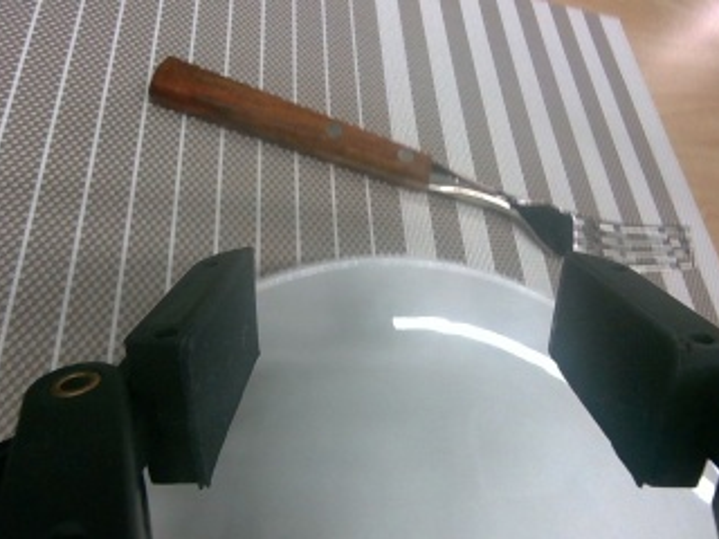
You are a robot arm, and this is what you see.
I need the actual distance from the fork located at x=414, y=174 to the plate located at x=425, y=414, not the on-screen one. Reply in plain English.
Answer: The distance from the fork located at x=414, y=174 to the plate located at x=425, y=414 is 0.085 m.
is the fork located at x=414, y=174 further away than 0.09 m from cam
Answer: yes
How far does the surface at x=326, y=236 lie from the point of view of this shot? Reply in plain English.
Answer: In this image, the depth of the surface at x=326, y=236 is roughly 0.165 m.
Compared to the surface at x=165, y=454, how much farther from the lens is the surface at x=497, y=349? Reply in plain English.
Answer: Depth-wise, the surface at x=497, y=349 exceeds the surface at x=165, y=454 by 0.080 m.
At what distance from the camera does the plate located at x=425, y=414 appear? Reply in plain English.
Answer: The range from the camera to the plate located at x=425, y=414 is 0.144 m.
Please give distance of the surface at x=326, y=236 from the surface at x=333, y=297. Reply in plain English.
Answer: The surface at x=333, y=297 lies at a distance from the surface at x=326, y=236 of about 0.031 m.
Is the surface at x=544, y=443 more distant from the camera than 0.08 m?
Answer: yes
Please tell me the depth of the surface at x=459, y=329 as seen from the camera. Reply in plain English.
Answer: From where the picture was taken, the surface at x=459, y=329 is about 0.151 m away.
